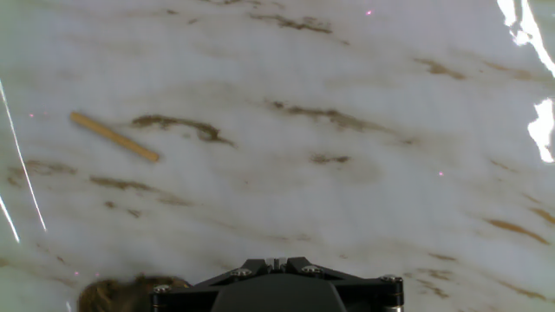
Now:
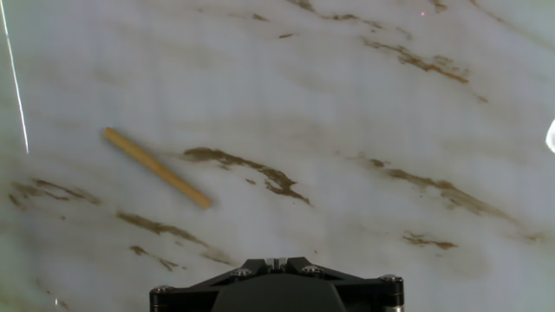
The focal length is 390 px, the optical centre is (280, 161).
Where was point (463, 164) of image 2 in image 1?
[342, 94]
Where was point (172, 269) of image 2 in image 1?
[137, 215]
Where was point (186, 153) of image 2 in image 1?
[133, 122]
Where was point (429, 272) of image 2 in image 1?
[335, 182]
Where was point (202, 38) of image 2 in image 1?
[131, 35]
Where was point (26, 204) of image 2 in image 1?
[20, 182]
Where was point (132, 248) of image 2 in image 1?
[104, 204]
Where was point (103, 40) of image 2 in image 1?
[60, 50]
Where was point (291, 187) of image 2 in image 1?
[218, 134]
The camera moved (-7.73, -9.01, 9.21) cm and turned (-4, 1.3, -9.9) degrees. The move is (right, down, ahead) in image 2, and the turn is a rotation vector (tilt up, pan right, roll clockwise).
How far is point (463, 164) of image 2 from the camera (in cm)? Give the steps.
In image 1: (342, 94)
Lens distortion: small
Corrected for the turn = (342, 94) rotated by (4, -1.3, 9.9) degrees = (347, 77)
Disparity in x = 347 - 463 = -116 px
Pixels from centre = 347 - 280 = 67 px
Depth = (focal length * move right - pixels from centre * move ahead) / disparity = (390 * (-7.73) - 67 * 9.21) / (-116) = (-3014.7 - 617.07) / (-116) = -3631.77 / (-116) = 31.3 cm
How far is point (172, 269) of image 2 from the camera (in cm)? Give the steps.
In image 1: (137, 215)
Lens distortion: small
Corrected for the turn = (137, 215) rotated by (4, -1.3, 9.9) degrees = (123, 162)
Disparity in y = 162 - 269 = -107 px
Pixels from centre = 162 - 161 = 1 px
Depth = (focal length * move down - pixels from centre * move ahead) / disparity = (390 * (-9.01) - 1 * 9.21) / (-107) = (-3513.9 - 9.21) / (-107) = -3523.11 / (-107) = 32.9 cm
